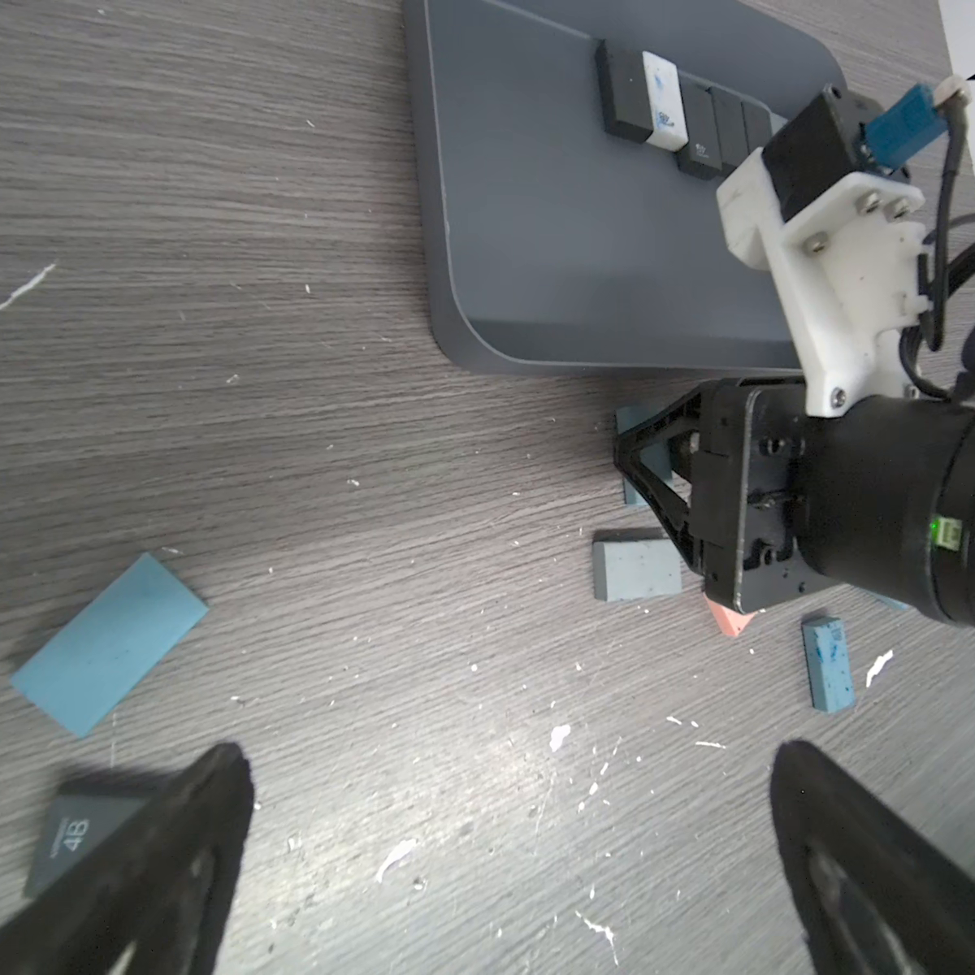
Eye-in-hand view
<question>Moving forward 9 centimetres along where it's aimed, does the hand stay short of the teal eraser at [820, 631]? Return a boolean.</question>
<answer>true</answer>
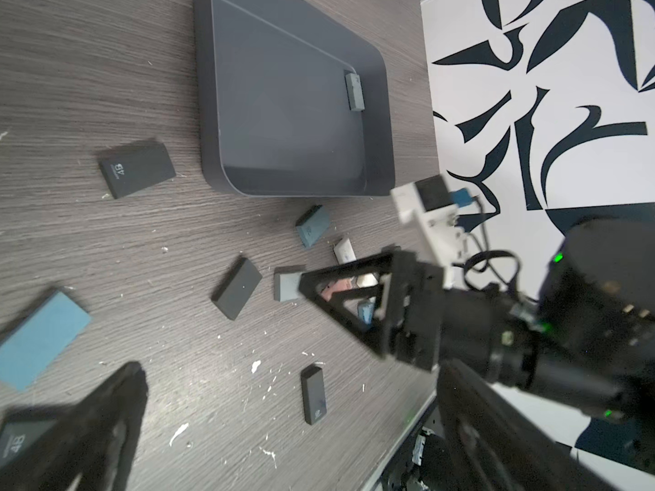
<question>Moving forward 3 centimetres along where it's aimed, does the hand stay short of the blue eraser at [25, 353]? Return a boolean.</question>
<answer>true</answer>
